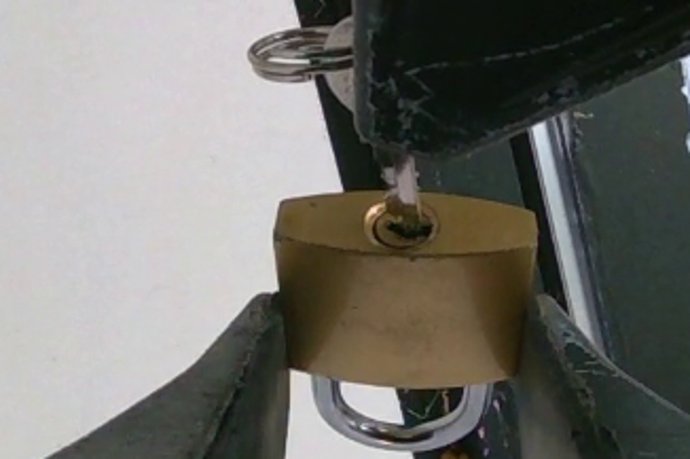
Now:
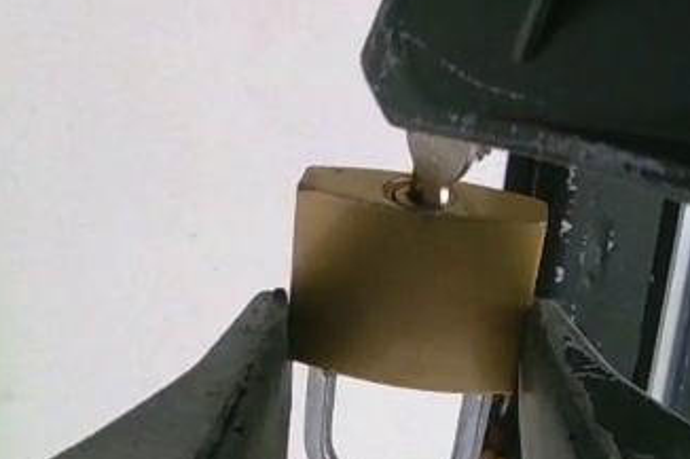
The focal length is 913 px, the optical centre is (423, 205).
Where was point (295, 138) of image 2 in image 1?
[116, 230]
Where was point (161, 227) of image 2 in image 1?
[17, 363]
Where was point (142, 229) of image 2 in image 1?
out of view
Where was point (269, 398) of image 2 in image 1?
on the gripper
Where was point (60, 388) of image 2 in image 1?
out of view
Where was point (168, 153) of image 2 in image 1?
out of view
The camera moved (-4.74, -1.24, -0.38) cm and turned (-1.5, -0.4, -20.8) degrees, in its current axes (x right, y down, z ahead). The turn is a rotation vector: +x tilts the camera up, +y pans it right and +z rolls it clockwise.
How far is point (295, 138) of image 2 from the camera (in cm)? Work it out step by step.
Match in image 1: (116, 230)
Lens distortion: small
Corrected for the turn = (116, 230) rotated by (1.5, 0.4, 20.8) degrees = (138, 97)
Disparity in x = 138 - 295 = -157 px
Pixels from centre = 138 - 423 = -285 px
Depth = (focal length * move right - pixels from centre * move ahead) / disparity = (913 * (-4.74) - (-285) * (-0.38)) / (-157) = (-4327.62 - 108.3) / (-157) = -4435.92 / (-157) = 28.3 cm
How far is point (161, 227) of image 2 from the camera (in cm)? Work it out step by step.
Match in image 1: (17, 363)
Lens distortion: small
Corrected for the turn = (17, 363) rotated by (1.5, 0.4, 20.8) degrees = (0, 186)
Disparity in x = 0 - 161 = -161 px
Pixels from centre = 0 - 423 = -423 px
Depth = (focal length * move right - pixels from centre * move ahead) / disparity = (913 * (-4.74) - (-423) * (-0.38)) / (-161) = (-4327.62 - 160.74) / (-161) = -4488.36 / (-161) = 27.9 cm
